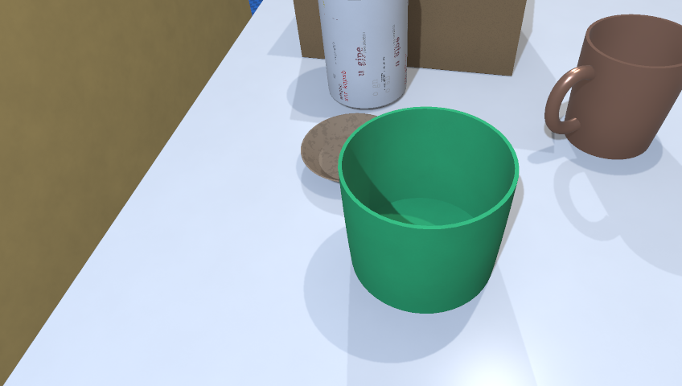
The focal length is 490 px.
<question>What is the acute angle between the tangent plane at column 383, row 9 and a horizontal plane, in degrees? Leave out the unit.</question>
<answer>90</answer>
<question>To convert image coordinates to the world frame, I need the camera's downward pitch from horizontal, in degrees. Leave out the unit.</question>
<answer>46</answer>
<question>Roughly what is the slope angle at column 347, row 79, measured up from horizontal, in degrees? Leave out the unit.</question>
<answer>90</answer>
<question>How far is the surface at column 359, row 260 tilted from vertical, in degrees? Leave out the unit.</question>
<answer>2</answer>
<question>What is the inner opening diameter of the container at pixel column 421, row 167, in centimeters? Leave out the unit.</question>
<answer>9.5</answer>
